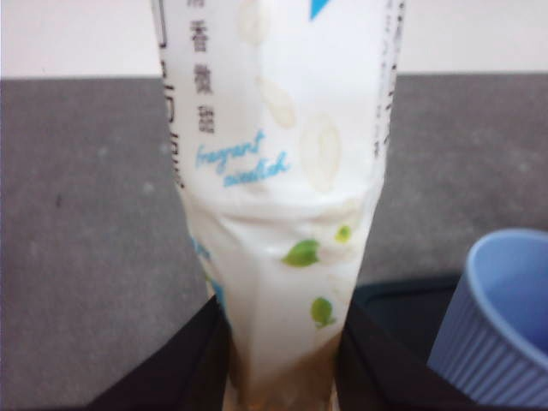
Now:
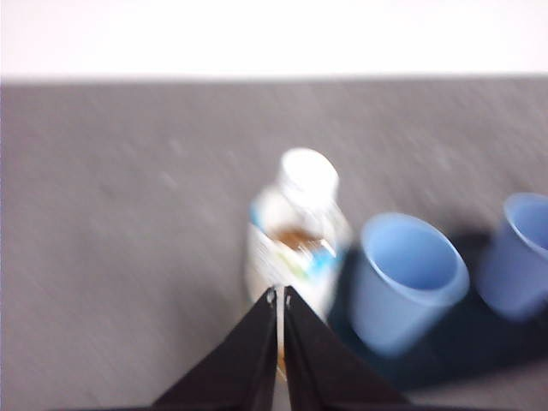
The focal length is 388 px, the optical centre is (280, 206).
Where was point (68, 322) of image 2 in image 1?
out of view
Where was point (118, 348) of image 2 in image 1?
out of view
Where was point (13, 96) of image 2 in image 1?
out of view
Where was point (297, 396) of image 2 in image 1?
on the gripper
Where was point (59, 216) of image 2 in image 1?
out of view
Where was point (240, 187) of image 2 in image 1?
hidden
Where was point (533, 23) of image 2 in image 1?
out of view
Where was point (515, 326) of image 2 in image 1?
out of view
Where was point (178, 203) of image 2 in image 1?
[162, 220]
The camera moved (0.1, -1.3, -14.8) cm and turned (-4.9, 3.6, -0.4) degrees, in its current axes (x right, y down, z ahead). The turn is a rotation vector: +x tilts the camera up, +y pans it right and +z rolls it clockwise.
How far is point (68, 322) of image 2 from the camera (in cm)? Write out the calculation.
In image 1: out of view, so can't triangulate
Depth by eye ≈ 36.0 cm
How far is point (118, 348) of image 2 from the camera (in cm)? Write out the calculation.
In image 1: out of view, so can't triangulate
Depth by eye ≈ 35.0 cm
